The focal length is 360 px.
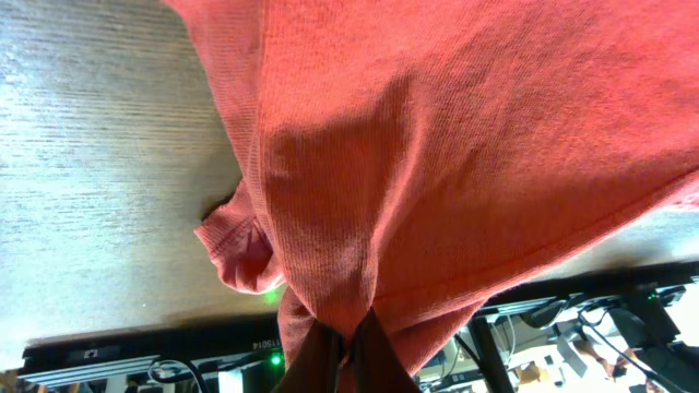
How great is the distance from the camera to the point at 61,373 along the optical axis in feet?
0.96

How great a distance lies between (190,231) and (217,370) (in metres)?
0.20

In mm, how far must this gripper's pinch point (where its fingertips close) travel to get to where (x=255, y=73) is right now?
76

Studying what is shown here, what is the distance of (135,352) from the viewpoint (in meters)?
0.31

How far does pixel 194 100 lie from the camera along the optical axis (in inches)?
4.70

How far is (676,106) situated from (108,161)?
24.8 centimetres

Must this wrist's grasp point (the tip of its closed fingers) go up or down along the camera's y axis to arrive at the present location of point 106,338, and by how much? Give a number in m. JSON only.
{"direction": "down", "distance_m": 0.088}

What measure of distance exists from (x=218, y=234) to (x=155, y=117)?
67 millimetres

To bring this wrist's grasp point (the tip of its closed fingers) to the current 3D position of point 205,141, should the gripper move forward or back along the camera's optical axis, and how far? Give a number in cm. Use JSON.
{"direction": "forward", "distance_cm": 4.0}

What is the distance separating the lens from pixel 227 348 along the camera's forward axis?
0.32 metres

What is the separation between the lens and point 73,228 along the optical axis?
16.6cm

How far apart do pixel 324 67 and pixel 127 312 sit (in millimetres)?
257

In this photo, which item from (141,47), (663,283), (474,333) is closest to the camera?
(141,47)

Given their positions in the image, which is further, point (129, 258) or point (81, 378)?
point (81, 378)

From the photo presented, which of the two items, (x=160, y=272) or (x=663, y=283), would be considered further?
(x=663, y=283)

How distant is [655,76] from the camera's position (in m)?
0.15

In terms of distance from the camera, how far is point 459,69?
0.12 meters

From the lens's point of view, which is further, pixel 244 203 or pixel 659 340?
pixel 659 340

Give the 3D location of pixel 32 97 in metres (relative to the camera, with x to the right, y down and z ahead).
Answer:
(-0.097, -0.030, 0.107)

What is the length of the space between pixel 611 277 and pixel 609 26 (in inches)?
18.40

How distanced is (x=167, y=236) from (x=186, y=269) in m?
0.04

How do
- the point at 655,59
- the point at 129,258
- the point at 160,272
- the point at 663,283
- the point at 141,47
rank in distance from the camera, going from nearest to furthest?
the point at 141,47, the point at 655,59, the point at 129,258, the point at 160,272, the point at 663,283

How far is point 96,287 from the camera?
0.22 m

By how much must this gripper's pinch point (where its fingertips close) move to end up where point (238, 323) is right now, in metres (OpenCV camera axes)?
(-0.105, 0.087, 0.241)

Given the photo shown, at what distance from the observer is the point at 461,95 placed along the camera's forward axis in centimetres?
13.2

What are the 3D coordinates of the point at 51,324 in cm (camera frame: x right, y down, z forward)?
(-21.6, 9.3, 25.5)

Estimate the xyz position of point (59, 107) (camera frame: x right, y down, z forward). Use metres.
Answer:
(-0.093, -0.029, 0.112)
